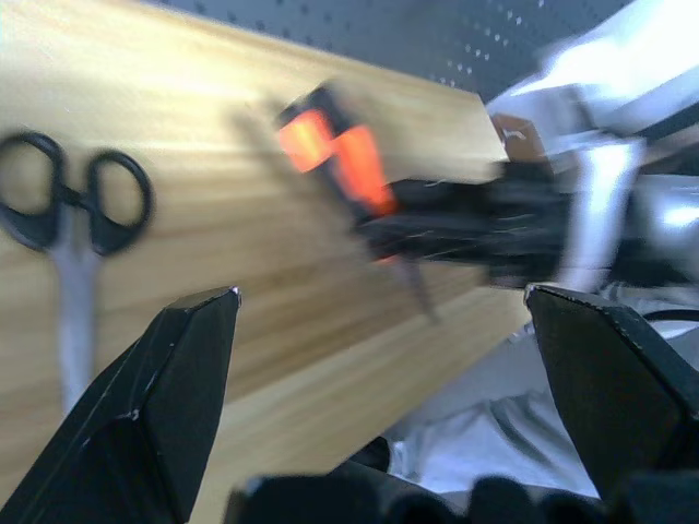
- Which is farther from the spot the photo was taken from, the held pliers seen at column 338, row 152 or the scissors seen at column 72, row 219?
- Farther: the held pliers
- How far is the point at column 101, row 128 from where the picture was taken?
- The depth is 22.9 centimetres.
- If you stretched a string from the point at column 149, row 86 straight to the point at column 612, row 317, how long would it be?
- roughly 27.1 centimetres
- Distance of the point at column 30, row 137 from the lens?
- Around 19.6 centimetres.
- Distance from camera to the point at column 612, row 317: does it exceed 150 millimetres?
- no
